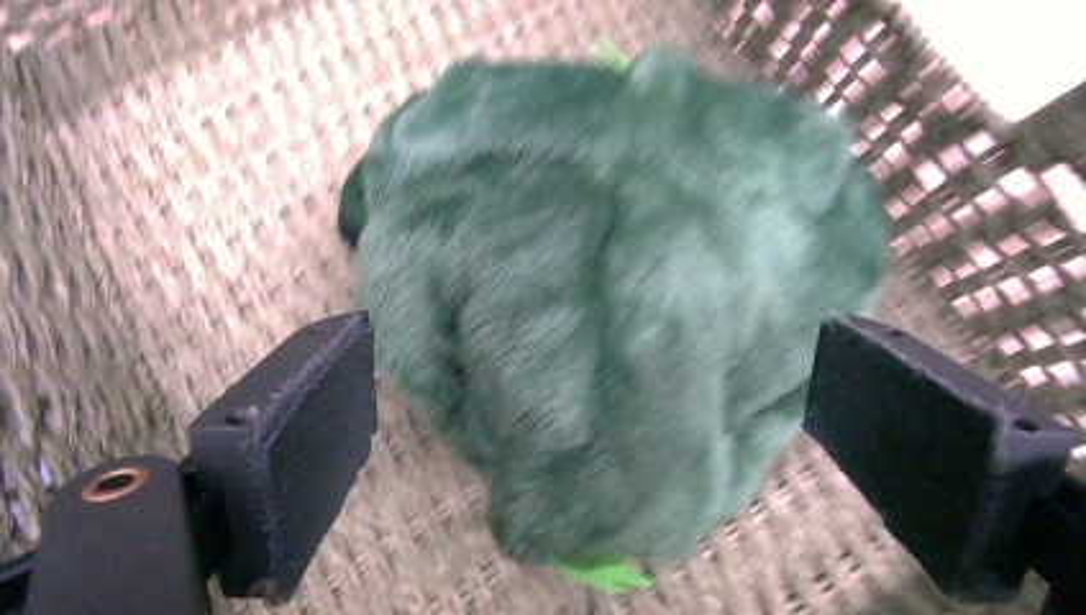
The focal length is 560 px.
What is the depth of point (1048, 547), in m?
0.06
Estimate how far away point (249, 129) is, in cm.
22.0
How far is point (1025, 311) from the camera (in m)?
0.16
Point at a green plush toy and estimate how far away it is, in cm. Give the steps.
Pixel: (613, 221)
Opposite edges: (479, 466), (702, 75)
Size in the image = √((702 − 479)² + (466 − 75)²) = 450 px
Real size ≈ 12.5 cm
Distance = focal length × real size / size in the image = 560 × 12.5 / 450 = 15.6 cm
